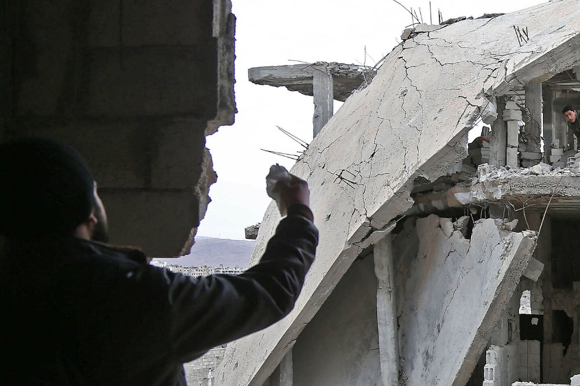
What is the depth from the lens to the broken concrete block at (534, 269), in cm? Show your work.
Edge pixels: (537, 259), (528, 279)
True span across the view ~ 28.3 cm
Apparent span = sqrt((537 - 528)**2 + (279 - 259)**2) = 22 px
Focal length ~ 730 px
Depth = focal length * true span / apparent span = 730 * 28.3 / 22 = 939.0 cm
